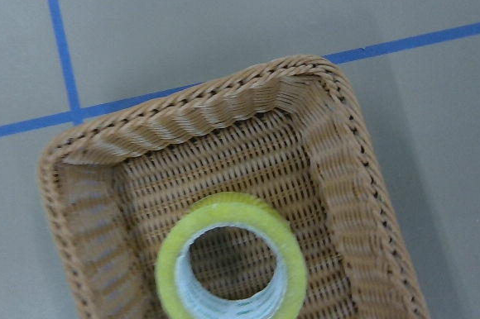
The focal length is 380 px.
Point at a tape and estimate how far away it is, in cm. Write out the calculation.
Pixel: (185, 300)
Endpoints: (158, 255), (302, 255)
Size in the image = 302 - 158 = 144 px
True size: about 11.6 cm
Distance from the camera = focal length * true size / size in the image = 380 * 11.6 / 144 = 30.6 cm
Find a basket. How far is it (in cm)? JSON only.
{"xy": [274, 130], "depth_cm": 36.5}
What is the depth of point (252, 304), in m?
0.331
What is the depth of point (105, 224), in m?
0.338
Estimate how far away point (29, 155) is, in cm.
38.8
